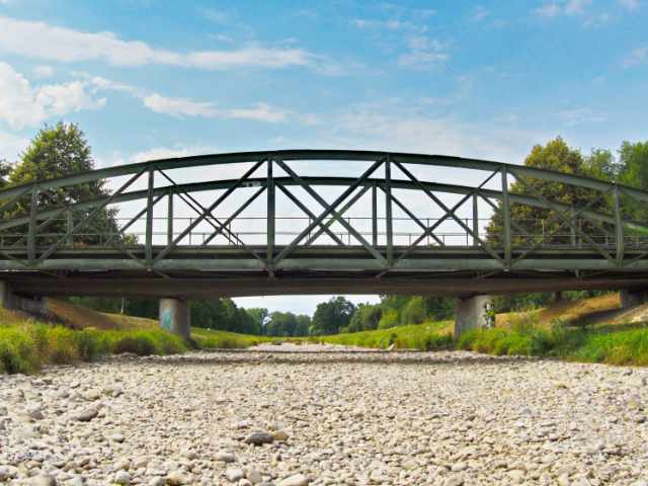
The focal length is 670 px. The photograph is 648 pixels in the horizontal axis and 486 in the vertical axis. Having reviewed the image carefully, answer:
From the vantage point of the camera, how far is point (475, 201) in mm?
33844

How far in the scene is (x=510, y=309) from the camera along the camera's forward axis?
7933cm

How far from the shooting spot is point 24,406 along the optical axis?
38.3ft

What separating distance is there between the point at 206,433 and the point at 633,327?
104ft

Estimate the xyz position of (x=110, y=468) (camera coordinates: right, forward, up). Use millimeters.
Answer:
(-2576, 8118, -2722)

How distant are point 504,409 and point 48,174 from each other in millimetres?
54423

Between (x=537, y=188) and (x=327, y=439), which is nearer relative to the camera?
(x=327, y=439)

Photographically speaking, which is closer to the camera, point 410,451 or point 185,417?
point 410,451

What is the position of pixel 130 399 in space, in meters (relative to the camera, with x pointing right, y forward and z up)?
(-3.90, 13.52, -3.15)

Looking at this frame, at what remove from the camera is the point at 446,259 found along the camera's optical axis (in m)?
30.8

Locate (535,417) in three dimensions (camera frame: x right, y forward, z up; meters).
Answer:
(3.74, 12.00, -3.10)

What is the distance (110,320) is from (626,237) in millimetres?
42082

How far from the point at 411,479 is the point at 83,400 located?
7556mm

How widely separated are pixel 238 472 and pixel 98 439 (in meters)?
2.58

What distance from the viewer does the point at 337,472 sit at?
8526 millimetres

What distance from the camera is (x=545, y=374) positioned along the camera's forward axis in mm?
20520

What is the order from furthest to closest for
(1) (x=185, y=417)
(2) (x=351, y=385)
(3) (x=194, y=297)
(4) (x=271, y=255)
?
(3) (x=194, y=297) > (4) (x=271, y=255) > (2) (x=351, y=385) > (1) (x=185, y=417)

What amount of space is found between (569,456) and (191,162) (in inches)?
998

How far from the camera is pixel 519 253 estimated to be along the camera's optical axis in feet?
110

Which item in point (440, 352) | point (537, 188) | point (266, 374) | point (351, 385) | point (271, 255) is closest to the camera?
point (351, 385)

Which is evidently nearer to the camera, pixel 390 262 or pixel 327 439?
pixel 327 439

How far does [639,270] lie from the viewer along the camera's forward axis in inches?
1303

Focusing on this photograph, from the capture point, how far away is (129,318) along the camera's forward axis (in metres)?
64.3
